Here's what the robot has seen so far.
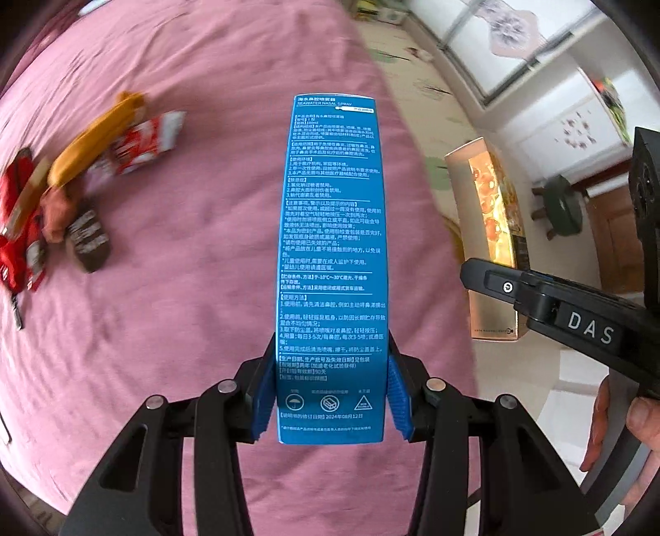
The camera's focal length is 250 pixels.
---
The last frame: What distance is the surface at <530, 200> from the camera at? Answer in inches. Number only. 41.5
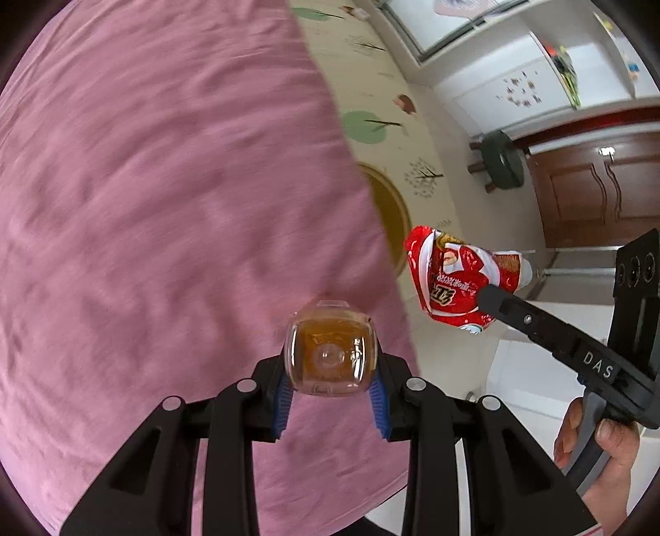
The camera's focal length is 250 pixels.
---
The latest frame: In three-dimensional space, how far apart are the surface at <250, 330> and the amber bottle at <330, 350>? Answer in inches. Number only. 4.3
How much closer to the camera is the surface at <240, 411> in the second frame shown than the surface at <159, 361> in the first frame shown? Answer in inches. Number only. 4.1
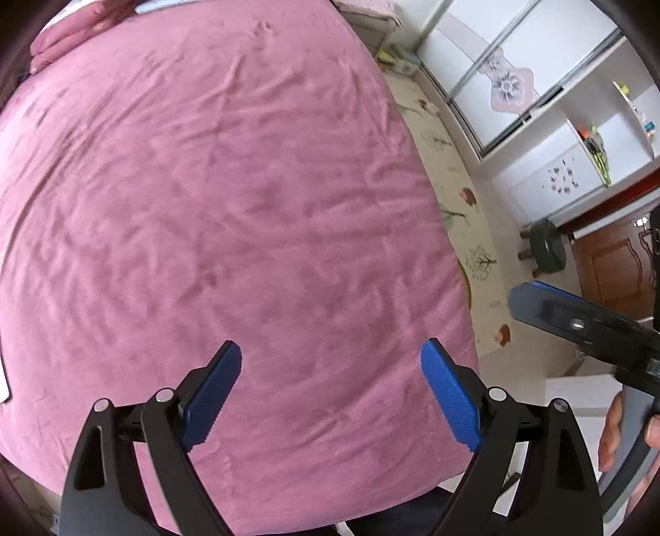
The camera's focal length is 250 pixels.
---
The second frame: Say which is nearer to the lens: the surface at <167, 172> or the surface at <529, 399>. surface at <167, 172>
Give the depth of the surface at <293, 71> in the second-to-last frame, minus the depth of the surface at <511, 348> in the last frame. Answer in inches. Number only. -34.6
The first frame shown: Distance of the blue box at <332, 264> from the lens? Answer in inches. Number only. 4.3
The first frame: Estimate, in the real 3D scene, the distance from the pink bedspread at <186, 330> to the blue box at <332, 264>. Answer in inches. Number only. 5.8
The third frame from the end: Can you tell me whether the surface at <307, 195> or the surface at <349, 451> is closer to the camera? surface at <307, 195>
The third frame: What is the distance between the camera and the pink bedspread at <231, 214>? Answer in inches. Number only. 11.4
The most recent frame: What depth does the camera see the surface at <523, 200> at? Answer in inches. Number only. 46.3
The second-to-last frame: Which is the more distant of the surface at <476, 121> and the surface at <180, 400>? surface at <476, 121>
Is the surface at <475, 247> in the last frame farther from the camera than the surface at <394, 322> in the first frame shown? yes
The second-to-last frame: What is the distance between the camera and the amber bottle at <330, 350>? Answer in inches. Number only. 3.2
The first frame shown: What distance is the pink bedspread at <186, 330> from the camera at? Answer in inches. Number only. 7.1
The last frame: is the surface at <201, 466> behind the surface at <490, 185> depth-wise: no
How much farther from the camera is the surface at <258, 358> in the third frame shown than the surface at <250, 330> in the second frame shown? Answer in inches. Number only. 3.2
